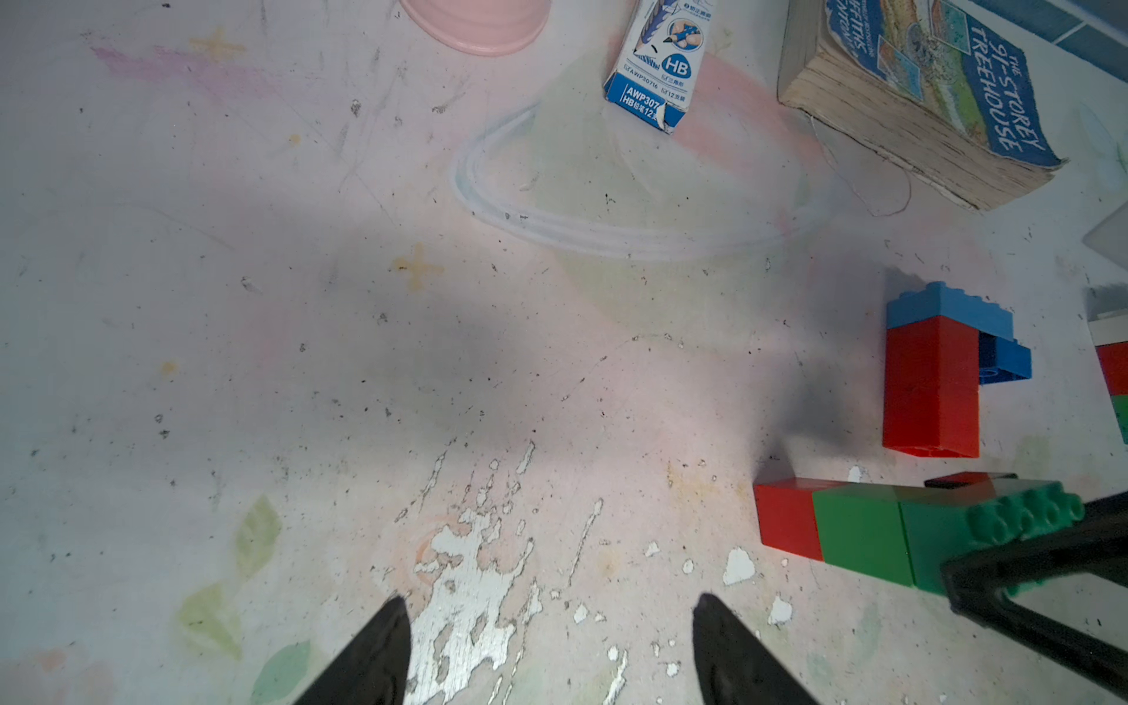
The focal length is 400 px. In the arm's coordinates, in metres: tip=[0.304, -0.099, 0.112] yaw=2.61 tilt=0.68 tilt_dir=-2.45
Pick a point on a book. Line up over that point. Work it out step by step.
Book: at (916, 79)
Spot straight below the gripper: (494, 523)
Error right in the image ≈ 0.269 m
Error up in the image ≈ 0.260 m
Image right, in the arm's axes = (cos(yaw), sin(yaw)) = (cos(2.61), sin(2.61)) = (-0.862, 0.507)
Image up, in the arm's axes = (-sin(yaw), cos(yaw)) = (-0.507, -0.862)
Move = error right × image right + error up × image up = 0.269 × (-0.862, 0.507) + 0.260 × (-0.507, -0.862) = (-0.364, -0.088) m
Goal = tip + move = (0.304, -0.099) + (-0.364, -0.088) = (-0.060, -0.187) m
Length of the move = √((-0.364)² + (-0.088)²) = 0.374 m
Lined up to begin with (within 0.02 m)? 0.374 ≥ 0.02, so no
